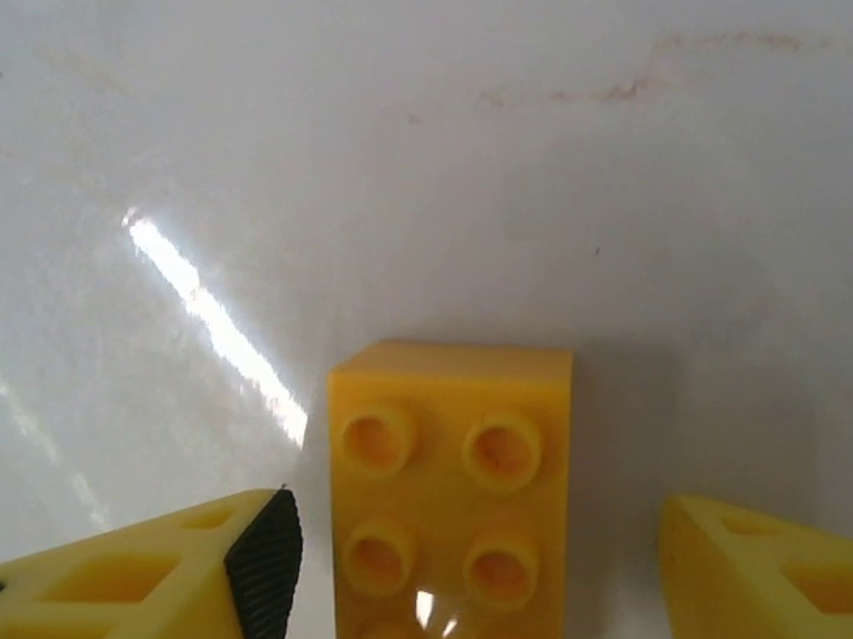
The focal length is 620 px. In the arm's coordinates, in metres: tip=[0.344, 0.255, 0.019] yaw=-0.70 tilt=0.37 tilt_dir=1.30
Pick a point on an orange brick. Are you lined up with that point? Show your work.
Orange brick: pixel (448, 488)
Going straight down, the gripper lands at: (476, 519)
Gap right in the picture ≈ -0.002 m
Gap up in the picture ≈ 0.012 m
Picture right, in the arm's axes = (cos(yaw), sin(yaw)) = (cos(-0.70), sin(-0.70)) = (0.765, -0.644)
Picture up, in the arm's axes = (-sin(yaw), cos(yaw)) = (0.644, 0.765)
Move = gap right × picture right + gap up × picture up = -0.002 × (0.765, -0.644) + 0.012 × (0.644, 0.765) = (0.006, 0.010) m
New position = tip + move = (0.344, 0.255) + (0.006, 0.010) = (0.350, 0.265) m
Length of the move = √(0.006² + 0.010²) = 0.012 m
Lined up (within 0.02 m)? 0.012 < 0.02, so yes
